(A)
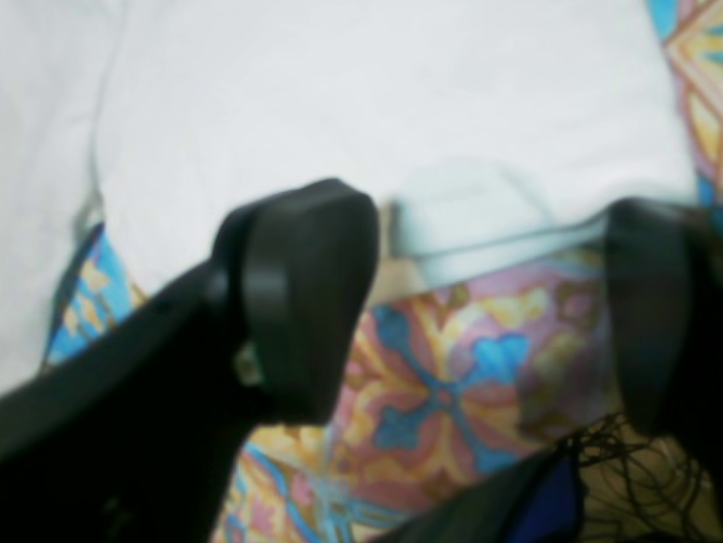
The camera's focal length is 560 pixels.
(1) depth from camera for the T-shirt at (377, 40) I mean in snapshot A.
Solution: ~135 mm
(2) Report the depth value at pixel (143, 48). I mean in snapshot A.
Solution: ~184 mm
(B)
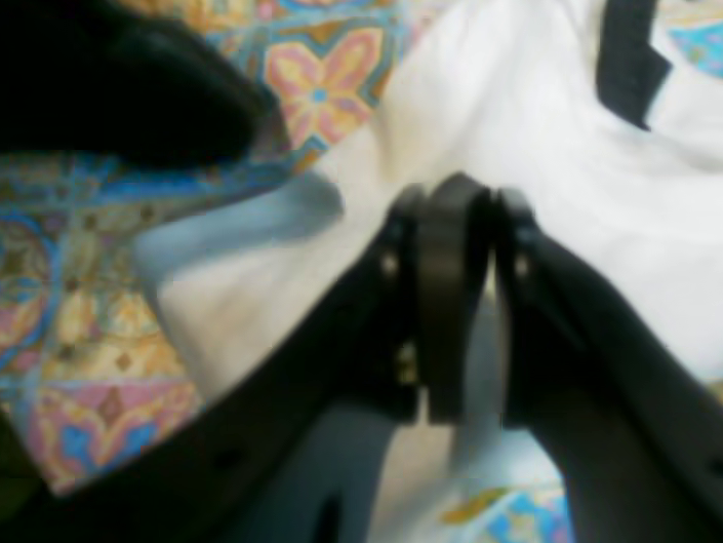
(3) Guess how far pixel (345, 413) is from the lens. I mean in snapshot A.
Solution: ~179 mm
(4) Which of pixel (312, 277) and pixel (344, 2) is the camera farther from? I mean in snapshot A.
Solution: Pixel (344, 2)
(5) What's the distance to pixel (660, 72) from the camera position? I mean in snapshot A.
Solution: ~100 mm
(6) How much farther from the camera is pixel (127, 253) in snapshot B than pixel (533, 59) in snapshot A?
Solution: 195 mm
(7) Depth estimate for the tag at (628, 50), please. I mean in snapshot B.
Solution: ~218 mm
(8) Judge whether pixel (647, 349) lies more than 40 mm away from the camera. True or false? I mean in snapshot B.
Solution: True
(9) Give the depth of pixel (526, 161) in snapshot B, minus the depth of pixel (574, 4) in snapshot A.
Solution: 116 mm
